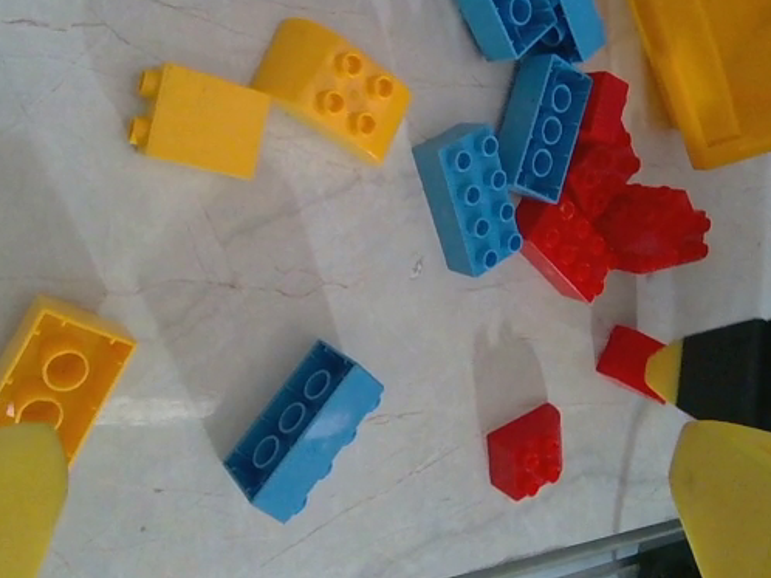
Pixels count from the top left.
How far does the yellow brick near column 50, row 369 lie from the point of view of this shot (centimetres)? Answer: Maybe 18.7 cm.
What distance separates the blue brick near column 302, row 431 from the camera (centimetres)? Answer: Estimated at 23.4 cm.
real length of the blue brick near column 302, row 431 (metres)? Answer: 0.063 m.
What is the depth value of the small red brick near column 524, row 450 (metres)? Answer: Somewhere near 0.313 m.
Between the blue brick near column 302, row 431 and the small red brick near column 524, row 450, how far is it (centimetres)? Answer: My estimate is 13.8 cm.
